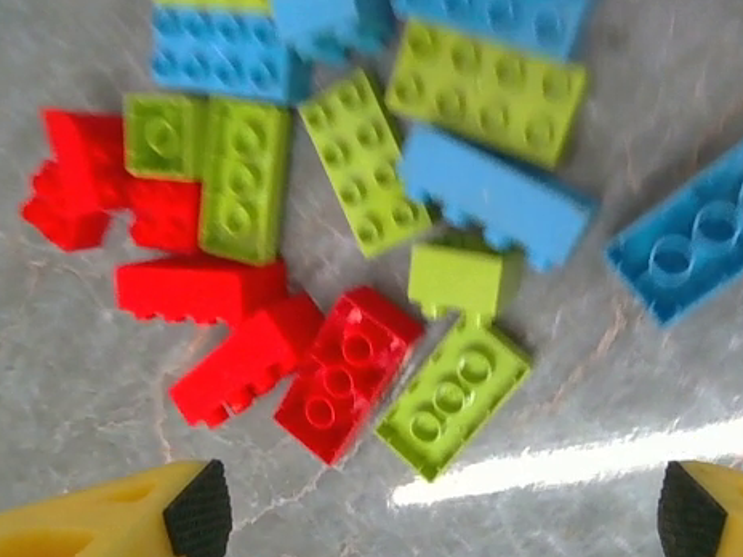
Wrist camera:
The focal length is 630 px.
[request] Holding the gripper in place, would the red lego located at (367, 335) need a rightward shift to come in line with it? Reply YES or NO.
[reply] YES
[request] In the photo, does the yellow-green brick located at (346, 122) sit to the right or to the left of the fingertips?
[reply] Left
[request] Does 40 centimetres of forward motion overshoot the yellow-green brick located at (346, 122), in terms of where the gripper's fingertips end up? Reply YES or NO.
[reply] YES
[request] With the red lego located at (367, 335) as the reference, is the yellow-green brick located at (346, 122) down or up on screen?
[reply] Up
